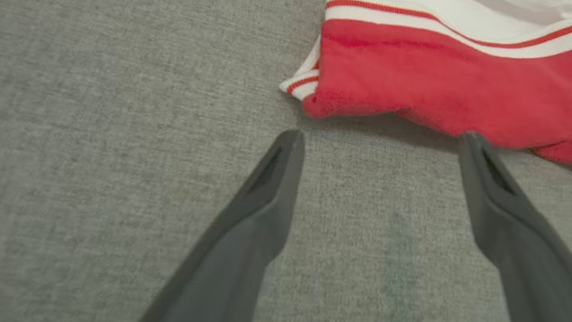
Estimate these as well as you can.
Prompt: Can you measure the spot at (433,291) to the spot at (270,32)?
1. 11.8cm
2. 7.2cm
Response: 1.

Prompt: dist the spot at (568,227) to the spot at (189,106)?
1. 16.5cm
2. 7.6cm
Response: 1.

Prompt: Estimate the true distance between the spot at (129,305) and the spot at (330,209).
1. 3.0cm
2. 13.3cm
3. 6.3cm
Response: 3.

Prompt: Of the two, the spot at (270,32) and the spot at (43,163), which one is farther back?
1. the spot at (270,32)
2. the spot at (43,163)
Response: 1.

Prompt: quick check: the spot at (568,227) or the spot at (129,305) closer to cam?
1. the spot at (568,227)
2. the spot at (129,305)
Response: 2.

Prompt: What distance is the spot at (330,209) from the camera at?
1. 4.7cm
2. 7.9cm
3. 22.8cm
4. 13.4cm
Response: 4.

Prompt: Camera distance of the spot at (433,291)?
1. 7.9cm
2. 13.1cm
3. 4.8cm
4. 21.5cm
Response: 2.

